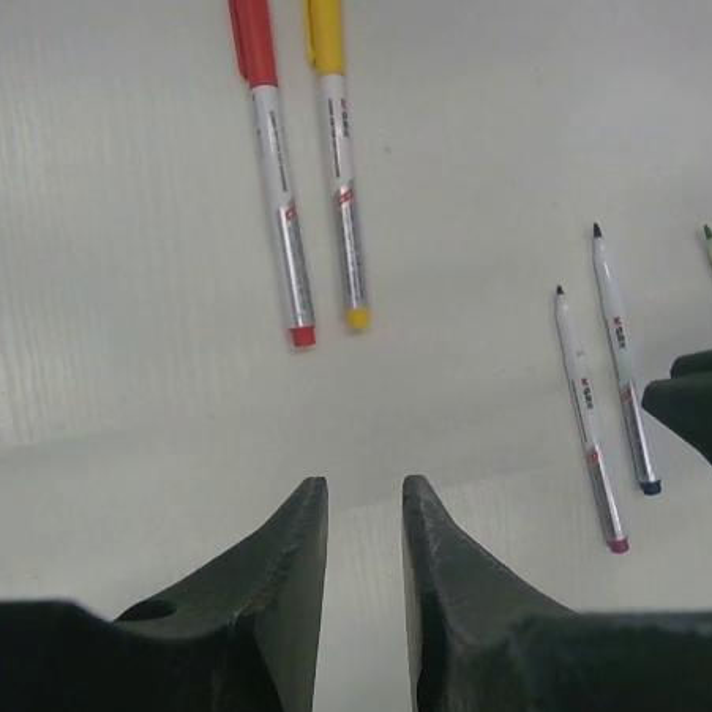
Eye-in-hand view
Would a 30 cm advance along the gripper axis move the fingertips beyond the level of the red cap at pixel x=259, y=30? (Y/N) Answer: Y
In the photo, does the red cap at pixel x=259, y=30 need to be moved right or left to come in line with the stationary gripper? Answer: right
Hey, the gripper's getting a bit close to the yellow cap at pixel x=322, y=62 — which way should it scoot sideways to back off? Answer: right
